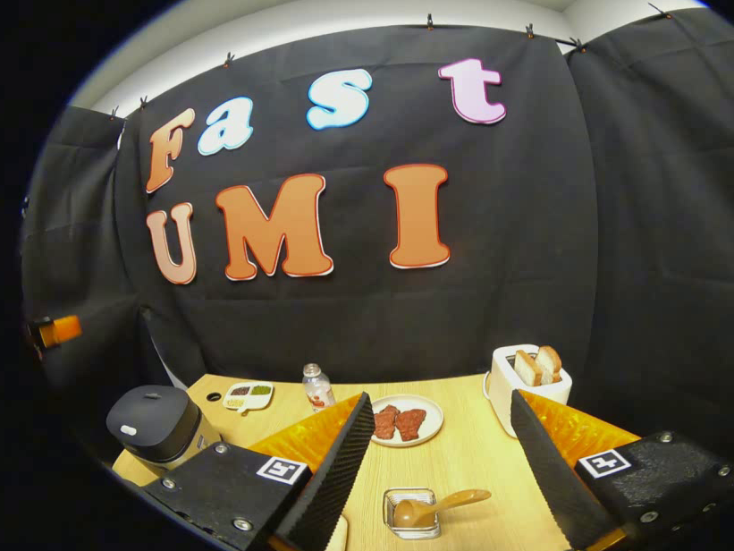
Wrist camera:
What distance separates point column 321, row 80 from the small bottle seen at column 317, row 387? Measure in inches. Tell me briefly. 37.6 inches or so.
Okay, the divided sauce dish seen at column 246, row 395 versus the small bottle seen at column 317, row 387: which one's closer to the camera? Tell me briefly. The small bottle, I think.
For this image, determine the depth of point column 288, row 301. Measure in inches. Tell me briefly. Around 32.9 inches.
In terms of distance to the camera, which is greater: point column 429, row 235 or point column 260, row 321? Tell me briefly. The farther one is point column 260, row 321.
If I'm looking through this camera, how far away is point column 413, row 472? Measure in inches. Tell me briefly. It's 16.3 inches away.
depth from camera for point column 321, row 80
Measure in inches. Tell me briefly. That's 26.7 inches.
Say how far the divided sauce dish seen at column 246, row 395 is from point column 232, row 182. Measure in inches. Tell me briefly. Somewhere around 28.4 inches.
